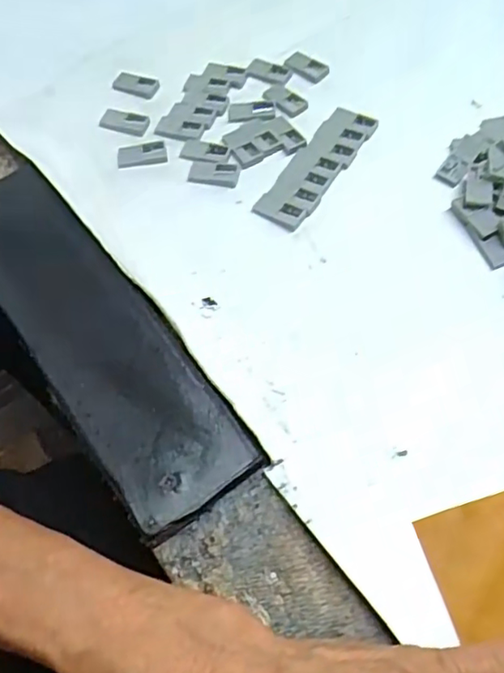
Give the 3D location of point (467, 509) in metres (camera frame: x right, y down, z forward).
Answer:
(0.087, 0.070, 0.234)

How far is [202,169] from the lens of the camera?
1.091ft

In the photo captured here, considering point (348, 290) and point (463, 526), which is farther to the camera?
point (348, 290)

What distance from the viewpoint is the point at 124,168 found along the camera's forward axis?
34.4 centimetres

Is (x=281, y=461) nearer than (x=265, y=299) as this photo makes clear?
Yes

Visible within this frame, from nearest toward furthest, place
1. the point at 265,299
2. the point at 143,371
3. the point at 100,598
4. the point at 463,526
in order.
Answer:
1. the point at 100,598
2. the point at 463,526
3. the point at 143,371
4. the point at 265,299

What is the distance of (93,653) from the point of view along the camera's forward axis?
0.196m

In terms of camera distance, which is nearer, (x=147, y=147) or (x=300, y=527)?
(x=300, y=527)

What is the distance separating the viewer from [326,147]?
33.3 centimetres

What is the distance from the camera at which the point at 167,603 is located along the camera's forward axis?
207 mm

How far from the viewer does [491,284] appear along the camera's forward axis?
0.292 meters

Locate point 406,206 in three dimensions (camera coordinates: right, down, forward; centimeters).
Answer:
(8.3, -7.0, 31.3)

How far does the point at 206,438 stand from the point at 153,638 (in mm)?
80

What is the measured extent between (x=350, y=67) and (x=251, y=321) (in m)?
0.193

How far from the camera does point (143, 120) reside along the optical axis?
0.354 meters

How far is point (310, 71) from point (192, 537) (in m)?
0.289

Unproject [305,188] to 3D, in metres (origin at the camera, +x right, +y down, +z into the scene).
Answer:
(0.029, -0.082, 0.323)

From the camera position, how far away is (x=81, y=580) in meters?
0.212

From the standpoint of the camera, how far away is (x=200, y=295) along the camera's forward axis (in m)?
0.292

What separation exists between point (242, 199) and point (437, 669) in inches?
9.39

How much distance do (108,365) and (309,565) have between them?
0.125 m

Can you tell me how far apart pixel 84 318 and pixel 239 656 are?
16.4 cm

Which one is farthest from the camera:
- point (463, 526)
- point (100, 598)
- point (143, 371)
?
point (143, 371)
